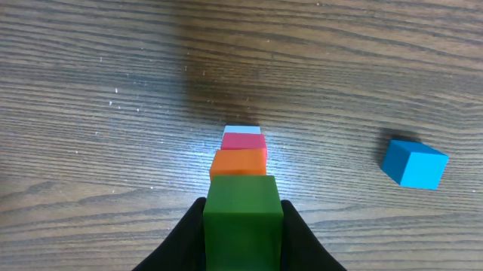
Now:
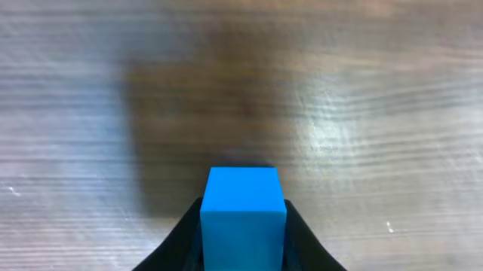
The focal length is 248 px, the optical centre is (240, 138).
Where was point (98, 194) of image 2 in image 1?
[324, 151]
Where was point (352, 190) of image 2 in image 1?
[456, 164]
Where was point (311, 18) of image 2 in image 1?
[455, 76]
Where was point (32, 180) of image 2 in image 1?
[294, 139]
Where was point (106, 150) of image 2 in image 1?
[339, 127]
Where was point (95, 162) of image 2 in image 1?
[331, 133]
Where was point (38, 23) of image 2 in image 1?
[335, 65]
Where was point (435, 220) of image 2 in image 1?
out of view
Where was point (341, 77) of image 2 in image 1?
[463, 103]
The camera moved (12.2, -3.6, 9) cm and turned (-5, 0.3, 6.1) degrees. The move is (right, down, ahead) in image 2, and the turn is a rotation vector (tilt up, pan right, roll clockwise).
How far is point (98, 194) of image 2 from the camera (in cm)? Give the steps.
In image 1: (324, 151)
Lens distortion: small
Without the rotation = (324, 151) rotated by (5, -0.3, -6.1) degrees = (322, 120)
Disparity in x = 322 - 98 = 224 px
Pixels from centre = 322 - 240 = 82 px
Depth = (focal length * move right - pixels from centre * move ahead) / disparity = (248 * 12.2 - 82 * 9) / 224 = (3025.6 - 738) / 224 = 2287.6 / 224 = 10.2 cm
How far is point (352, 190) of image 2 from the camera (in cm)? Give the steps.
In image 1: (456, 164)
Lens distortion: small
Without the rotation = (456, 164) rotated by (5, -0.3, -6.1) degrees = (454, 119)
Disparity in x = 454 - 352 = 102 px
Pixels from centre = 454 - 240 = 214 px
Depth = (focal length * move right - pixels from centre * move ahead) / disparity = (248 * 12.2 - 214 * 9) / 102 = (3025.6 - 1926) / 102 = 1099.6 / 102 = 10.8 cm
